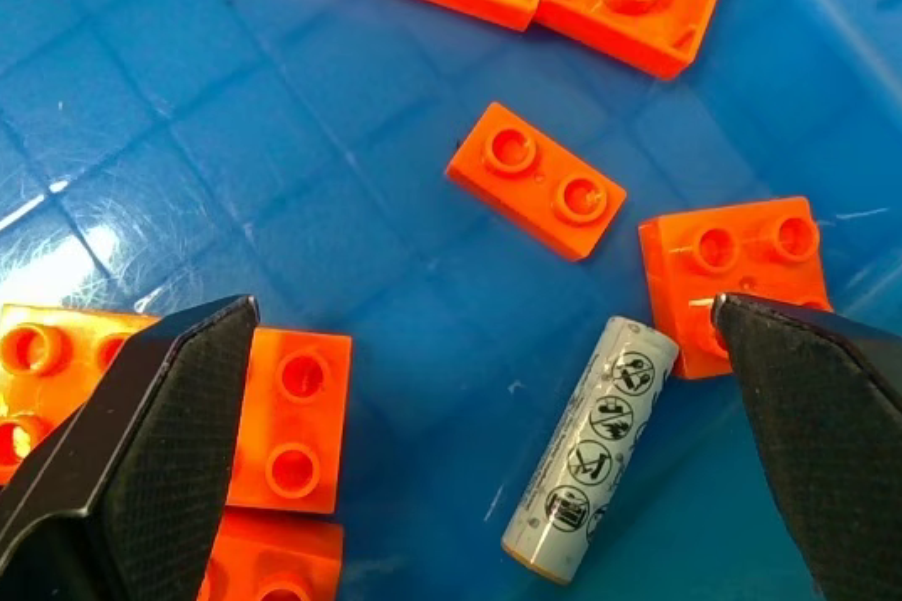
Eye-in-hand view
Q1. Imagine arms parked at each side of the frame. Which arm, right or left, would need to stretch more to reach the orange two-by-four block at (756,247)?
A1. Left

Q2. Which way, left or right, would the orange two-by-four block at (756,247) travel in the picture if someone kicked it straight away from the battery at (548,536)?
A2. Right

